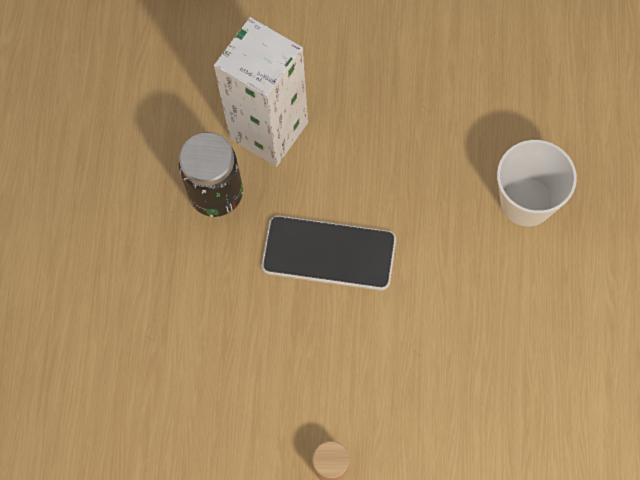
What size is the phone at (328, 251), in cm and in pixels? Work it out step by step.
True span ≈ 15.1 cm
Edge pixels: (265, 243), (392, 261)
Span in the image = √((392 - 265)² + (261 - 243)²) = 128 px
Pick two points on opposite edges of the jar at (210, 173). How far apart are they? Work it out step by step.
True span ≈ 6.3 cm
Edge pixels: (184, 183), (237, 165)
Span in the image = √((237 - 184)² + (183 - 165)²) = 56 px
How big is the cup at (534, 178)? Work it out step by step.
True span ≈ 9.4 cm
Edge pixels: (501, 206), (564, 153)
Span in the image = √((564 - 501)² + (206 - 153)²) = 82 px
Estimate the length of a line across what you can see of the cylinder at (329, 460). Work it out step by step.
True span ≈ 3.9 cm
Edge pixels: (313, 460), (349, 460)
Span in the image = 349 - 313 = 36 px
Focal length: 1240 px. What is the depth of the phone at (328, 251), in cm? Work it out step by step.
Distance = focal length × true span / span in the image = 1240 × 15.1 / 128 = 146.3 cm
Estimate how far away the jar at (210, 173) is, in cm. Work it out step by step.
Distance = focal length × true span / span in the image = 1240 × 6.3 / 56 = 139.5 cm
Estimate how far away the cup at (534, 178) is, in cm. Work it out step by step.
Distance = focal length × true span / span in the image = 1240 × 9.4 / 82 = 142.1 cm
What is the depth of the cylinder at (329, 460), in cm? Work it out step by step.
Distance = focal length × true span / span in the image = 1240 × 3.9 / 36 = 134.3 cm
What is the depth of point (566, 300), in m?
1.445
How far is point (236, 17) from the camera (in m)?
1.574
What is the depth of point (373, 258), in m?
1.457
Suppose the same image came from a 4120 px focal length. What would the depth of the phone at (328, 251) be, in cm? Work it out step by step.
Distance = focal length × true span / span in the image = 4120 × 15.1 / 128 = 486.0 cm
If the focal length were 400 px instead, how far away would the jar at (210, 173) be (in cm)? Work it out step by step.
Distance = focal length × true span / span in the image = 400 × 6.3 / 56 = 45.0 cm
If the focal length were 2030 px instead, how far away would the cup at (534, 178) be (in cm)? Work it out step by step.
Distance = focal length × true span / span in the image = 2030 × 9.4 / 82 = 232.7 cm
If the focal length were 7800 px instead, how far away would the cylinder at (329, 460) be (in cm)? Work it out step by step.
Distance = focal length × true span / span in the image = 7800 × 3.9 / 36 = 845.0 cm
